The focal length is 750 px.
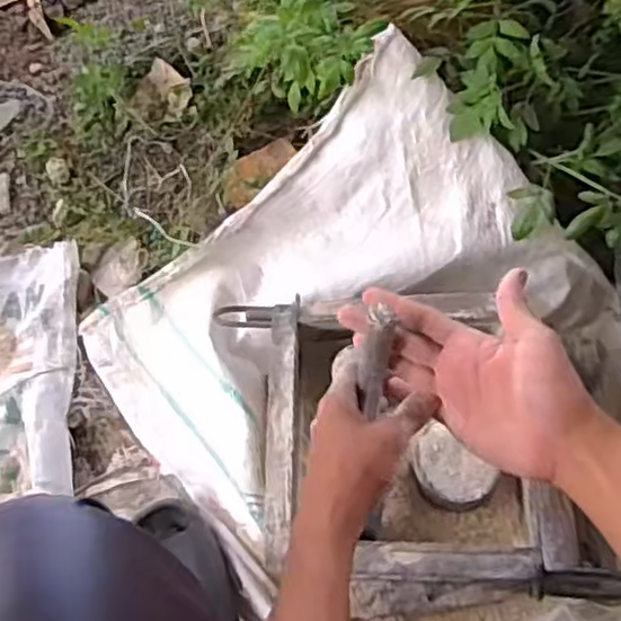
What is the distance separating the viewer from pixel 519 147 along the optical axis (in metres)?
0.811

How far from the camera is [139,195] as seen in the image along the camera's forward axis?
984 millimetres

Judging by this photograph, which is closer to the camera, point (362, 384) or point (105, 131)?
point (362, 384)

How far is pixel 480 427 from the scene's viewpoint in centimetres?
50.7

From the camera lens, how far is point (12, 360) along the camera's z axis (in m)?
0.888

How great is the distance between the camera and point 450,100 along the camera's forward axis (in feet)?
2.629

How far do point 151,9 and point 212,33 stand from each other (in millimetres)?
137

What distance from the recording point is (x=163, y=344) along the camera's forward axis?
0.865 m

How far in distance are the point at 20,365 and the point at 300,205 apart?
0.379 metres

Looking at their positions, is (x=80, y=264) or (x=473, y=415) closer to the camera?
(x=473, y=415)

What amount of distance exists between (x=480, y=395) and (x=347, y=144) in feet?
1.375

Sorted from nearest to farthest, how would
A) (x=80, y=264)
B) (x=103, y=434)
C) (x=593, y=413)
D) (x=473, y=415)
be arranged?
(x=593, y=413) < (x=473, y=415) < (x=103, y=434) < (x=80, y=264)

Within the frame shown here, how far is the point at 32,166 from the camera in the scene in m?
1.016

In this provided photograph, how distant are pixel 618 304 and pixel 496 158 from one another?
22.3cm

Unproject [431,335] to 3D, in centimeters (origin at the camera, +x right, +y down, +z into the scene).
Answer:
(8.0, 1.4, 52.1)

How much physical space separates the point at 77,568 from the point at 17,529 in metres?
0.032

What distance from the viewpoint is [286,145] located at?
99.4 centimetres

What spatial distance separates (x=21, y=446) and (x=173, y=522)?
0.645ft

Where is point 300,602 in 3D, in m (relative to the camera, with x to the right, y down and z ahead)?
(-0.007, 0.143, 0.403)

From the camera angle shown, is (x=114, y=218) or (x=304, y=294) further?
(x=114, y=218)

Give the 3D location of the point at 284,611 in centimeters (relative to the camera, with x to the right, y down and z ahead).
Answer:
(-1.5, 14.6, 40.0)

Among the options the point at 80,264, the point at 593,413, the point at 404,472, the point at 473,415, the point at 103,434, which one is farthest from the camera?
the point at 80,264

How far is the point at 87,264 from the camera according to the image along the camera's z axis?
95.7 cm
